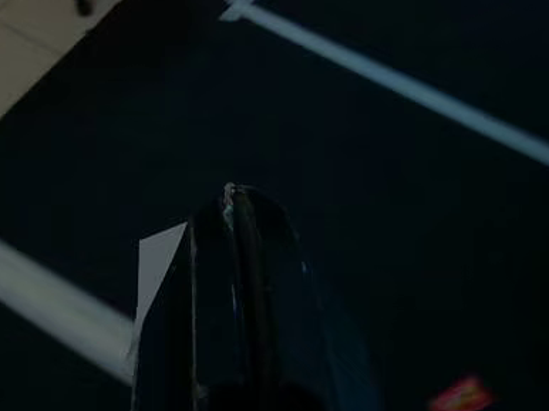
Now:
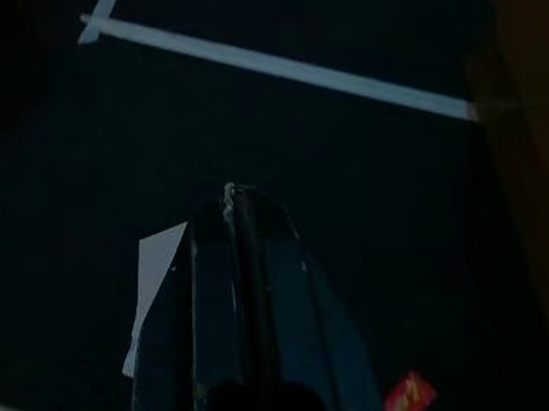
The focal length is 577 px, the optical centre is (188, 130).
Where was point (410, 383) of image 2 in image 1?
[466, 386]
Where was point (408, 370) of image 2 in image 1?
[468, 374]
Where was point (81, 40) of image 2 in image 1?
[222, 18]
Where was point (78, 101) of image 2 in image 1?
[210, 67]
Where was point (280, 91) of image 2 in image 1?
[395, 104]
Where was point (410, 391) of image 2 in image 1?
[465, 393]
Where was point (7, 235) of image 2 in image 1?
[127, 162]
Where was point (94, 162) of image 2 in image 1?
[214, 121]
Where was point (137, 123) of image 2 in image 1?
[259, 98]
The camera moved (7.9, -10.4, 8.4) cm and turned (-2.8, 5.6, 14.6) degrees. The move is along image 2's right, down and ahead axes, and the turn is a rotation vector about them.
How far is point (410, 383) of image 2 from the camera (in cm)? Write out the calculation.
Match in image 1: (466, 386)
Lens distortion: small
Without the rotation = (466, 386) rotated by (2.8, -5.6, -14.6) degrees = (444, 277)
Shift in y = 277 - 383 = -106 px
Pixels from centre = 277 - 130 = 147 px
Depth = (focal length * move down - pixels from centre * move ahead) / shift = (577 * (-10.4) - 147 * 8.4) / (-106) = (-6000.8 - 1234.8) / (-106) = -7235.6 / (-106) = 68.3 cm
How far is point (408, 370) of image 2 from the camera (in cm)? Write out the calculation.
Match in image 1: (468, 374)
Lens distortion: small
Without the rotation = (468, 374) rotated by (2.8, -5.6, -14.6) degrees = (443, 265)
Shift in y = 265 - 370 = -105 px
Pixels from centre = 265 - 130 = 135 px
Depth = (focal length * move down - pixels from centre * move ahead) / shift = (577 * (-10.4) - 135 * 8.4) / (-105) = (-6000.8 - 1134) / (-105) = -7134.8 / (-105) = 68.0 cm
